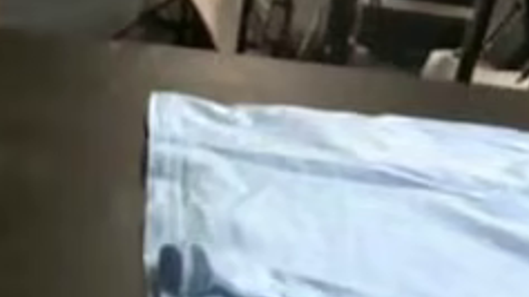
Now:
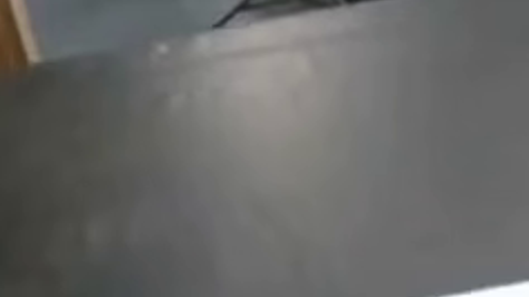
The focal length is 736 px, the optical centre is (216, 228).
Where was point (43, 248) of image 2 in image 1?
out of view
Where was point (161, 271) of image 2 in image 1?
[51, 204]
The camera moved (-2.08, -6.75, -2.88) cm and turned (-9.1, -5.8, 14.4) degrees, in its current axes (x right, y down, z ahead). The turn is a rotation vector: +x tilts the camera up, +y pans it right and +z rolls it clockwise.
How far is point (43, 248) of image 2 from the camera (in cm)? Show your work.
Same point in image 1: out of view, so can't triangulate
Depth by eye ≈ 37.6 cm
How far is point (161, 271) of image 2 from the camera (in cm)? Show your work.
Same point in image 1: (51, 204)
Lens distortion: small
Without the rotation = (51, 204) rotated by (9.1, 5.8, -14.4) degrees = (110, 121)
Shift in y = 121 - 271 = -150 px
Pixels from centre = 121 - 228 = -107 px
Depth = (focal length × move down - pixels from centre × move ahead) / shift = (736 × (-6.75) - (-107) × (-2.88)) / (-150) = (-4968 - 308.16) / (-150) = -5276.16 / (-150) = 35.2 cm
